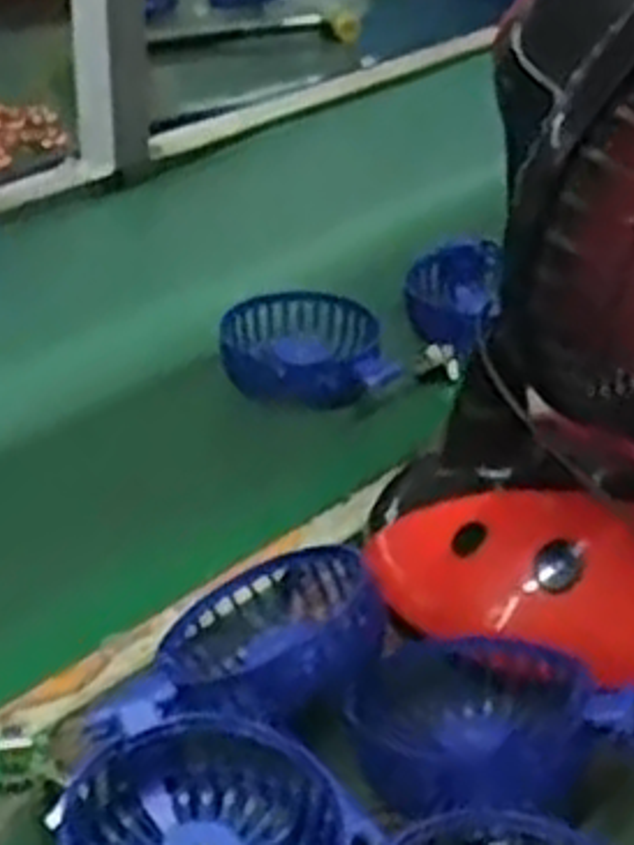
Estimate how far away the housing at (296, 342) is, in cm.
83.4
